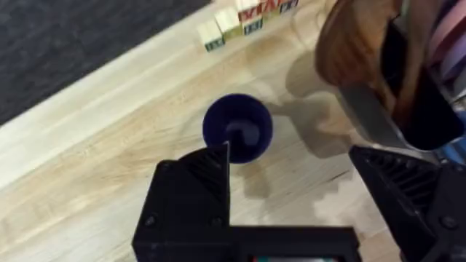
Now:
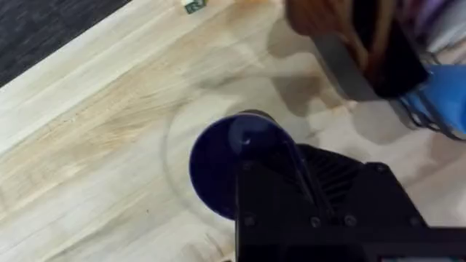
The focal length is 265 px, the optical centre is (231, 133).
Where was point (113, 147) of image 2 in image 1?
[124, 181]
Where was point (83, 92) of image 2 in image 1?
[99, 123]
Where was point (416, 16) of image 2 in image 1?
[443, 62]
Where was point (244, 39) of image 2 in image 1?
[263, 77]
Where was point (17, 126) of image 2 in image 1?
[30, 155]
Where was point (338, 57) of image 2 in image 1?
[363, 101]
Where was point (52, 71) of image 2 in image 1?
[70, 102]
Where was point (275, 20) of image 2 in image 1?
[294, 60]
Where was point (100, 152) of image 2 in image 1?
[111, 186]
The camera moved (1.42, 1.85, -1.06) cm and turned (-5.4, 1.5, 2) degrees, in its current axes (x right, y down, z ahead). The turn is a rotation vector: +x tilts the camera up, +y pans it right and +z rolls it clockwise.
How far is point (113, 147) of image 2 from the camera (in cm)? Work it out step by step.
In image 1: (124, 181)
Lens distortion: small
Corrected for the turn = (124, 181) rotated by (5.4, -1.5, -2) degrees = (119, 160)
Disparity in y = 160 - 147 = 13 px
Pixels from centre = 160 - 133 = 27 px
Depth = (focal length × move down - pixels from centre × move ahead) / disparity = (265 × 1.85 - 27 × (-1.06)) / 13 = (490.25 - (-28.62)) / 13 = 518.87 / 13 = 39.9 cm
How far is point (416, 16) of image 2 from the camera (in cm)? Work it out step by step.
In image 1: (443, 62)
Lens distortion: small
Corrected for the turn = (443, 62) rotated by (5.4, -1.5, -2) degrees = (435, 29)
Disparity in x = 435 - 416 = 19 px
Pixels from centre = 435 - 231 = 204 px
Depth = (focal length × move right - pixels from centre × move ahead) / disparity = (265 × 1.42 - 204 × (-1.06)) / 19 = (376.3 - (-216.24)) / 19 = 592.54 / 19 = 31.2 cm
